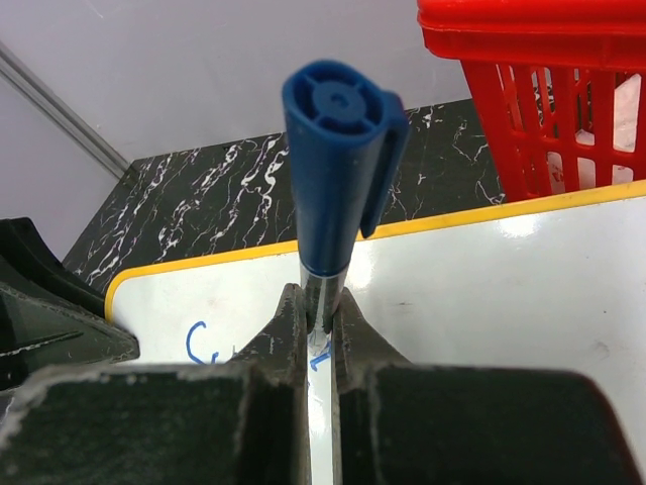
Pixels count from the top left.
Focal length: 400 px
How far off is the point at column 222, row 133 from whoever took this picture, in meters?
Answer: 0.661 meters.
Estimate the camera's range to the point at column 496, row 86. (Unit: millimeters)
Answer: 179 millimeters.
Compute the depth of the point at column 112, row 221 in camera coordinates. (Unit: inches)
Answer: 26.5 inches.
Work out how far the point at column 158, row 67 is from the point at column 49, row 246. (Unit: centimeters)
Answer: 36.3 centimeters.
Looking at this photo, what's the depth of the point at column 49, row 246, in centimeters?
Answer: 67.3 centimeters.
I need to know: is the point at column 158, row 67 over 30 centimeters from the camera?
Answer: Yes.
